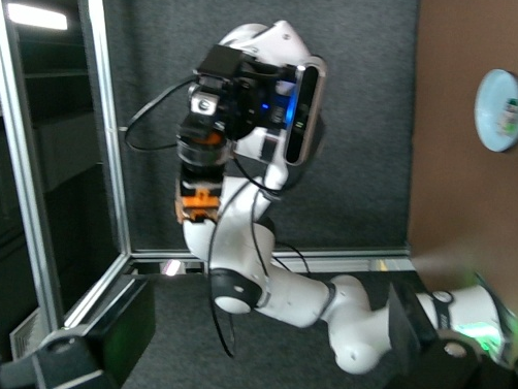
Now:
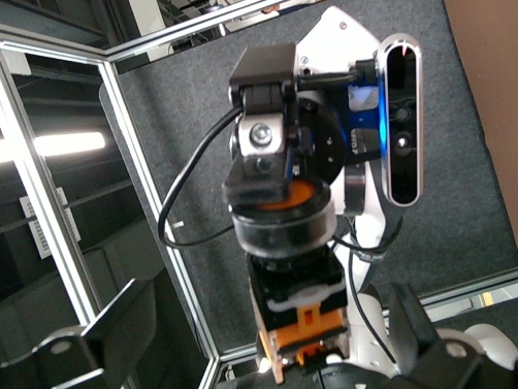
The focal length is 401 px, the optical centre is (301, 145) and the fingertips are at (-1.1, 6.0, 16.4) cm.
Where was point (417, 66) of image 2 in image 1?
[321, 81]
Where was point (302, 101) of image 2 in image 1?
[241, 82]
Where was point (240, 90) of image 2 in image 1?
[201, 76]
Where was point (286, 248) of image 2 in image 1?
[199, 161]
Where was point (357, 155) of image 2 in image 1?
[272, 123]
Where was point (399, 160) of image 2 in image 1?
[295, 135]
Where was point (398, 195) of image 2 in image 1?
[290, 157]
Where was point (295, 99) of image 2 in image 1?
[231, 88]
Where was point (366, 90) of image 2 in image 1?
[289, 83]
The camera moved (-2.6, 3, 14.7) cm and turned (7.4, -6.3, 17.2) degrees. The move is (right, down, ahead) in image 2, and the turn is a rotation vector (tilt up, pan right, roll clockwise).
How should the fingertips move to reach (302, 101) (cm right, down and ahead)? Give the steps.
Same point in image 1: (241, 82)
Lens distortion: small
Corrected for the turn = (241, 82) rotated by (-7.4, 6.3, -17.2) degrees = (277, 148)
Shift in y = 148 - 101 = 47 px
Pixels from centre = 148 - 145 = 3 px
Depth = (focal length × move down - pixels from centre × move ahead) / shift = (401 × 3 - 3 × 14.7) / 47 = (1203 - 44.1) / 47 = 1158.9 / 47 = 24.7 cm
Right of the camera = (x - centre x) × depth / focal length = (302 - 301) × 24.7 / 401 = 0.1 cm
Down from the camera = (y - centre y) × depth / focal length = (101 - 145) × 24.7 / 401 = -2.7 cm
Offset = (right, down, depth) - fingertips = (0.1, -2.7, 24.7) - (-1.1, 6.0, 16.4) = (1.2, -8.7, 8.3) cm
Would the fingertips close on that exact spot? no
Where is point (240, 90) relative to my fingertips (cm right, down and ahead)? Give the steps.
Same point in image 1: (201, 76)
Lens distortion: small
Corrected for the turn = (201, 76) rotated by (-7.4, 6.3, -17.2) degrees = (239, 154)
Shift in y = 154 - 90 = 64 px
Pixels from centre = 154 - 145 = 9 px
Depth = (focal length × move down - pixels from centre × move ahead) / shift = (401 × 3 - 9 × 14.7) / 64 = (1203 - 132.3) / 64 = 1070.7 / 64 = 16.7 cm
Right of the camera = (x - centre x) × depth / focal length = (240 - 301) × 16.7 / 401 = -2.5 cm
Down from the camera = (y - centre y) × depth / focal length = (90 - 145) × 16.7 / 401 = -2.3 cm
Offset = (right, down, depth) - fingertips = (-2.5, -2.3, 16.7) - (-1.1, 6.0, 16.4) = (-1.4, -8.3, 0.3) cm
Would the fingertips close on that exact spot? no
